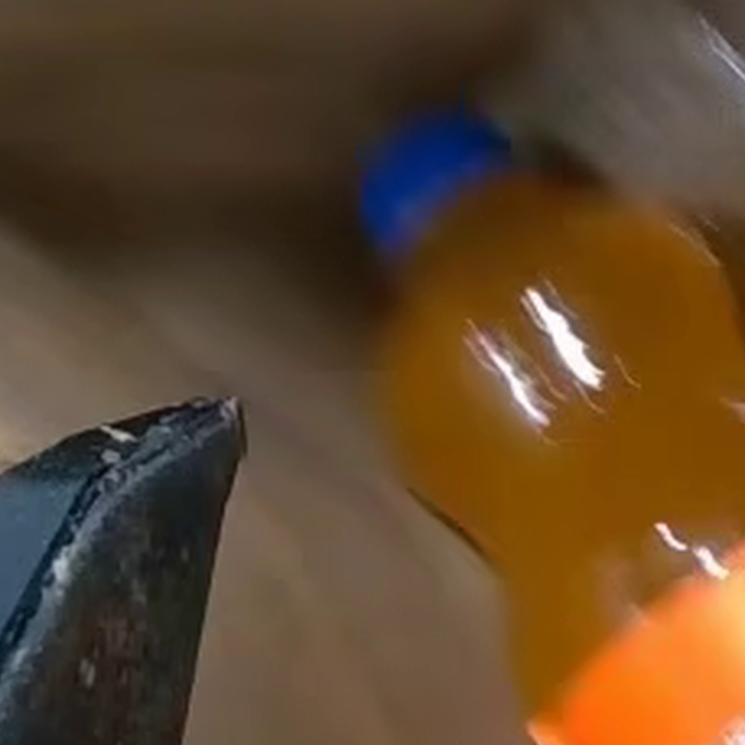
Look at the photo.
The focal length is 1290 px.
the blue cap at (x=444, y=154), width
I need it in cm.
2.4cm
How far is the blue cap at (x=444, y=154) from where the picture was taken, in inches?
7.5in
